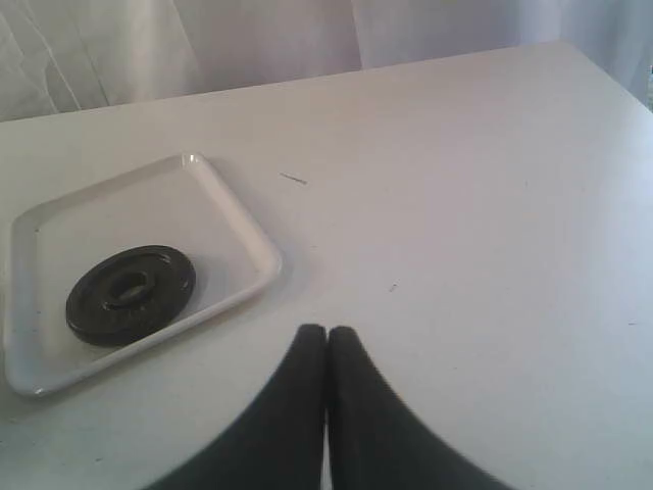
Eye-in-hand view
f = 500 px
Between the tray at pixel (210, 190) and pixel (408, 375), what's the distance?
29.0 centimetres.

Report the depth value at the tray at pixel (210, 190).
49.7 centimetres.

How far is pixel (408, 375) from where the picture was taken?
28.7 centimetres.

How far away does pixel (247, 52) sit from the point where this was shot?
71.9 centimetres.

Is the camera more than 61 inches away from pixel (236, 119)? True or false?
False.

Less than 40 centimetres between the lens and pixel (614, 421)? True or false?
True.

